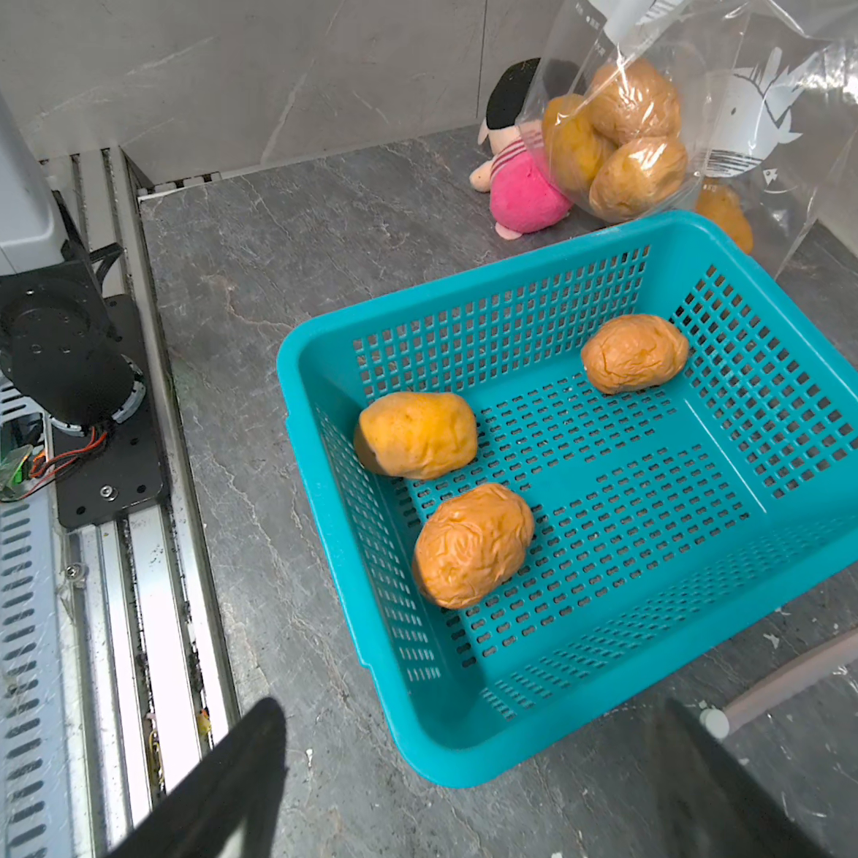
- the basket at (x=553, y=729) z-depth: 9 inches
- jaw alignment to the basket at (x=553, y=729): 1 inch right, 5 inches down
